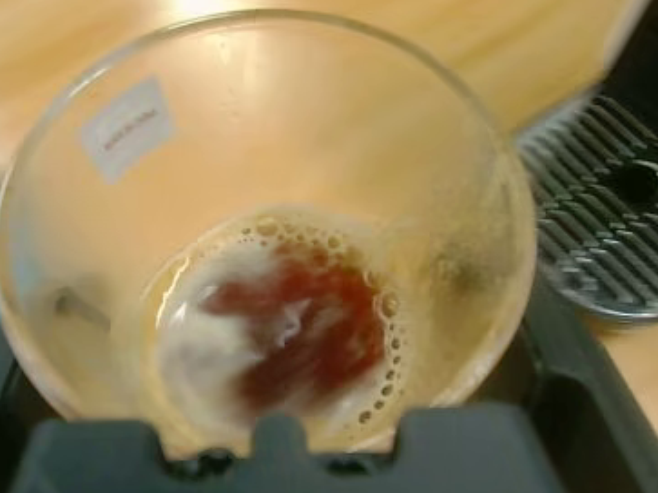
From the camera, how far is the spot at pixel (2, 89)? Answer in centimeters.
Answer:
Estimated at 26.6 centimeters.
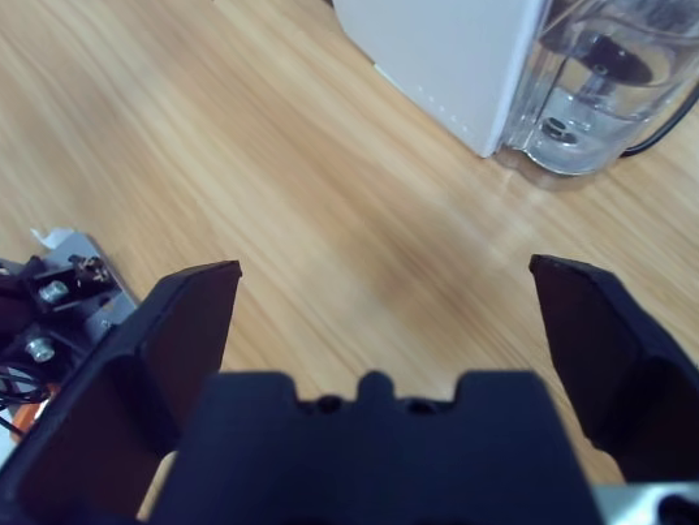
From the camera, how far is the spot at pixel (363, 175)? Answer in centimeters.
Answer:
Estimated at 30.5 centimeters.
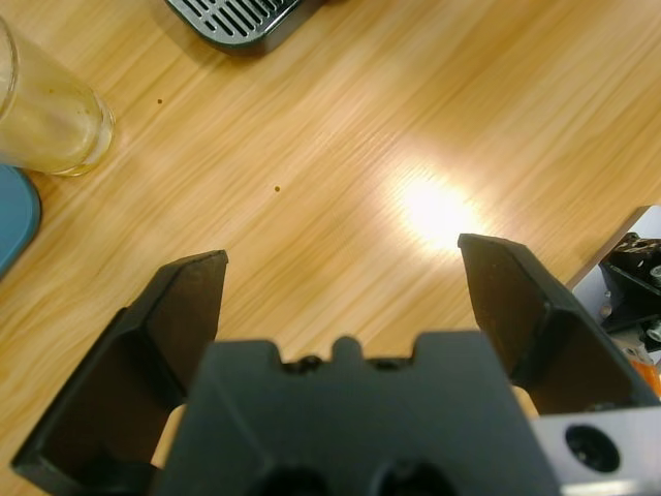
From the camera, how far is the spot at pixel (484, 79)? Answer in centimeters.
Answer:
Estimated at 22.9 centimeters.
